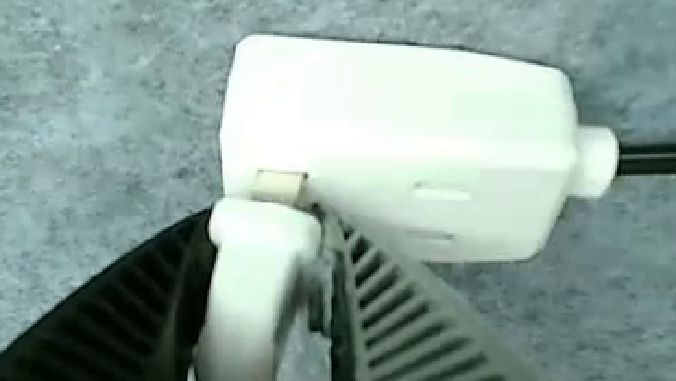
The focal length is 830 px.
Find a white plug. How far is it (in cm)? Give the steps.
Pixel: (455, 152)
Opposite edges: (220, 128), (614, 177)
Span in the image = sqrt((614 - 220)^2 + (177 - 128)^2) = 397 px
Physical span ≈ 5.7 cm
Distance = focal length * physical span / span in the image = 830 * 5.7 / 397 = 11.9 cm
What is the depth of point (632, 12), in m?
0.113
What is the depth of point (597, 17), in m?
0.114
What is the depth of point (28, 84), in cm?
13.3
